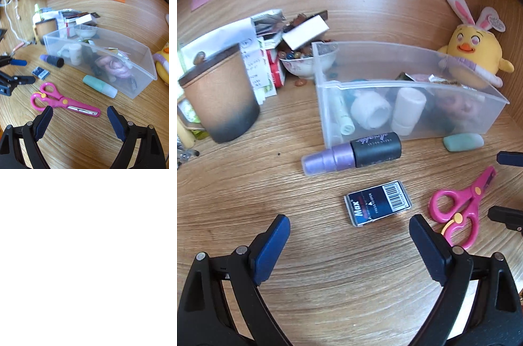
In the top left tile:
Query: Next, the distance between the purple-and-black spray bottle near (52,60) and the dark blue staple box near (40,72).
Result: That's roughly 4.2 cm.
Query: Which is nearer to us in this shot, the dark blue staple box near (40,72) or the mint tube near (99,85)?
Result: The mint tube sits closer.
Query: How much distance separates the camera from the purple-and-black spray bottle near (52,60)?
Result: I'd say 18.0 cm.
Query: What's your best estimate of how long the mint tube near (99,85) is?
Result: Approximately 7.1 cm.
